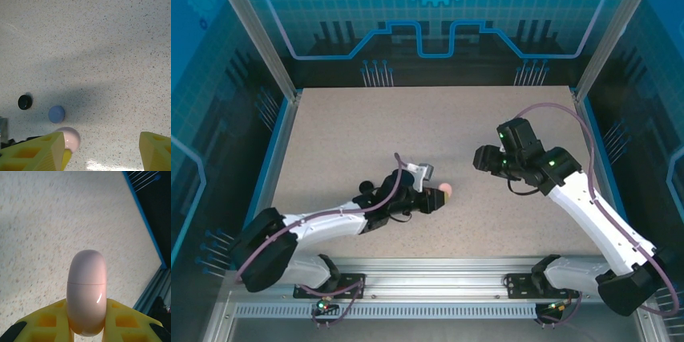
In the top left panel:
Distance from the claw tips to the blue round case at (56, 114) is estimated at 31 cm.
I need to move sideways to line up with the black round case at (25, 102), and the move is 24 cm left.
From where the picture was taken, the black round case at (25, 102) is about 44 cm away.
